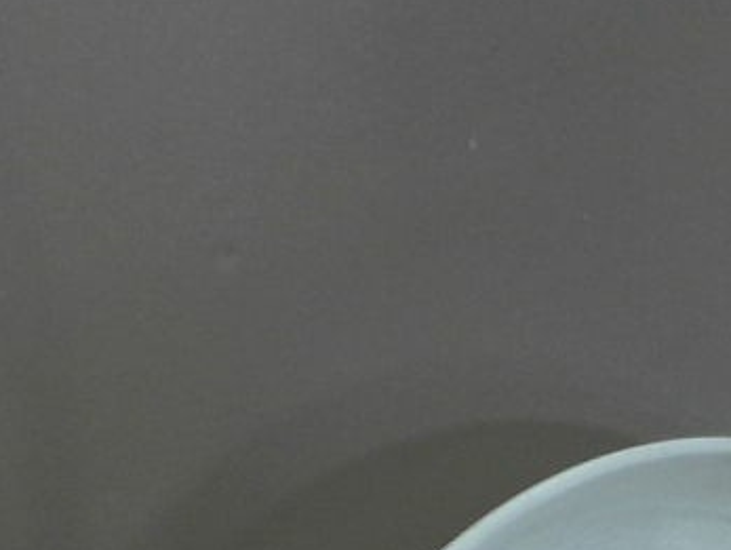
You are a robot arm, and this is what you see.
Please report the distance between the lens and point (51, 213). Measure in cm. about 16.6cm
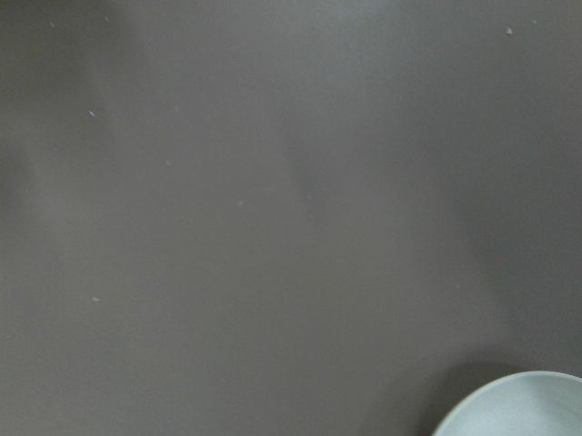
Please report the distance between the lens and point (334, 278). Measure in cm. about 31.0cm
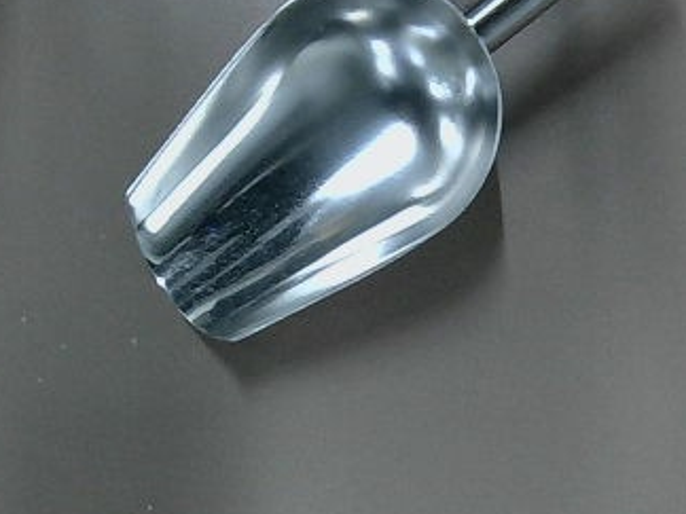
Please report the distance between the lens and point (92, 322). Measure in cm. about 37.4cm
